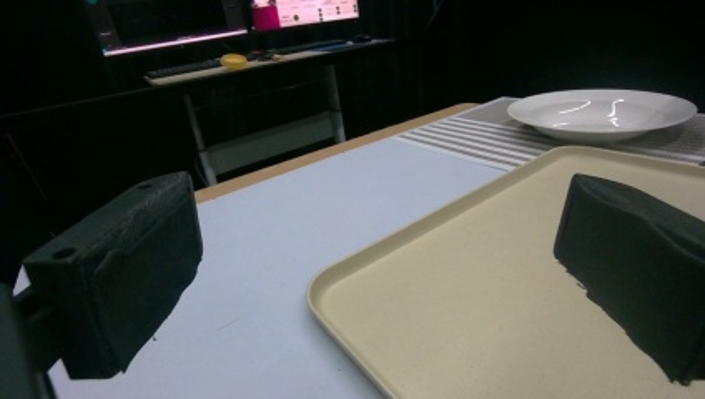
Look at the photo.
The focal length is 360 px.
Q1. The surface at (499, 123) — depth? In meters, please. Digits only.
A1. 0.593

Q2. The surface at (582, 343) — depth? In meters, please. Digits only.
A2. 0.205

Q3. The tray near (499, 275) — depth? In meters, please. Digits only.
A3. 0.265

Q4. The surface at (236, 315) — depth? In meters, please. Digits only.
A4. 0.269

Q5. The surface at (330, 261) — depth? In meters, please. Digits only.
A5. 0.314

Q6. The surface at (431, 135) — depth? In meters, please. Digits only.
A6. 0.581

